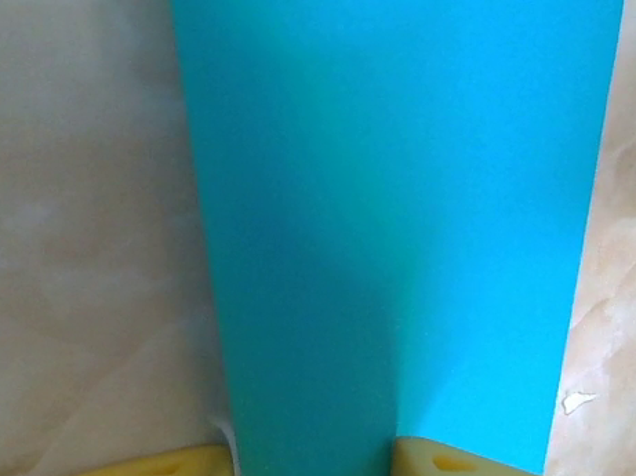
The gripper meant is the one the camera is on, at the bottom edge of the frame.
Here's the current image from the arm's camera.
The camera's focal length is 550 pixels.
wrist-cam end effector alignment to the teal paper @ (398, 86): Right: 0.01m / up: 0.06m.
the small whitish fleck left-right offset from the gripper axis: Right: 0.08m.
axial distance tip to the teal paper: 0.01m.
